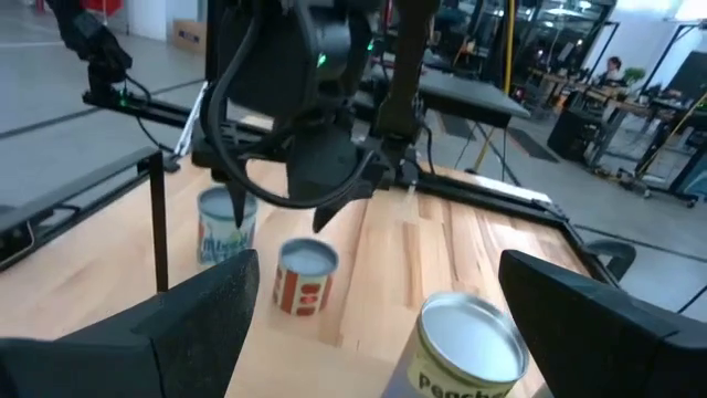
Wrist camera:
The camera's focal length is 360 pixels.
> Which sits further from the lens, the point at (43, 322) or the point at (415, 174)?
The point at (415, 174) lies farther out.
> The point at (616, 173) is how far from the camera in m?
The depth is 3.91 m.
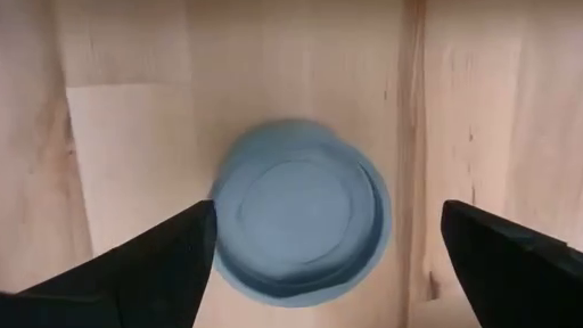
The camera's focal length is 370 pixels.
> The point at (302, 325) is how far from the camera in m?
The depth is 0.17 m.
